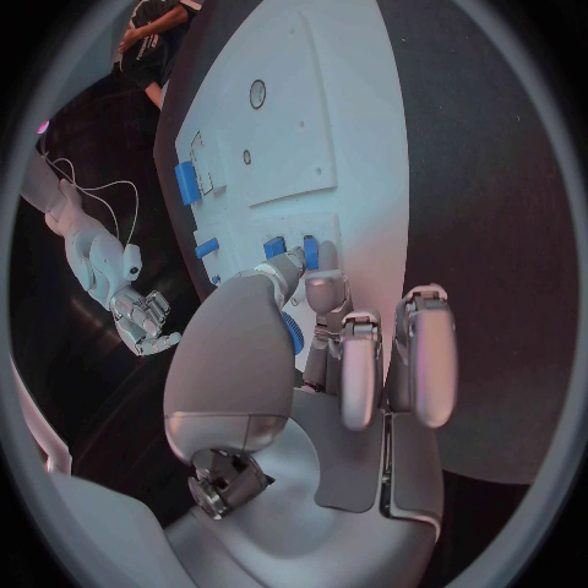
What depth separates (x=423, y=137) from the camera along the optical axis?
0.06 meters

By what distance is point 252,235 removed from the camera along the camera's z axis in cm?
19.2

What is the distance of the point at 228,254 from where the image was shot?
249mm

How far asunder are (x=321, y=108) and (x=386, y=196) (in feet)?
0.21

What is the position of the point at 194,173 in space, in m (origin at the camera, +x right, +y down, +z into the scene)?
(-0.171, -0.163, 0.218)

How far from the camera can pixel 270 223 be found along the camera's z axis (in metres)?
0.16

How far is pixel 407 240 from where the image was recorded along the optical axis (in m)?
0.10

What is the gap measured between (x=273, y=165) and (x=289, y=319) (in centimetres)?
14.9

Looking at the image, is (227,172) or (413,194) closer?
(413,194)

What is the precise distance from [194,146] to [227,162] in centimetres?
6.9

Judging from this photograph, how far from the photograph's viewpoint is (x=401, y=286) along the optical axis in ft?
0.36

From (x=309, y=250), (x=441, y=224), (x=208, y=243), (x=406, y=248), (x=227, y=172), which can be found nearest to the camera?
(x=441, y=224)

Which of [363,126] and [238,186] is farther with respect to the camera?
[238,186]

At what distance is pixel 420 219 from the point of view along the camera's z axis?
3.31 inches

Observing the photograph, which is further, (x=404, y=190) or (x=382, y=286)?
(x=382, y=286)

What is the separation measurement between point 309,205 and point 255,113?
85 mm

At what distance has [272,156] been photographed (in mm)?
121

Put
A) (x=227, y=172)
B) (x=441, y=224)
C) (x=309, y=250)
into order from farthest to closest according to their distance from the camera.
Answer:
(x=227, y=172)
(x=309, y=250)
(x=441, y=224)

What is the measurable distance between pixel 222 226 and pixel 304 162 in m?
0.17

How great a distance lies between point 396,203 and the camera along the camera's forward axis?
89 mm

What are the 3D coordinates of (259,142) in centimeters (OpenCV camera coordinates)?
(-3.4, -10.9, 12.3)

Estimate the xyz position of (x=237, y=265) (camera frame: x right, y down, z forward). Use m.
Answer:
(-0.096, -0.038, 0.255)

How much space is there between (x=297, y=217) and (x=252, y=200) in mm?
60
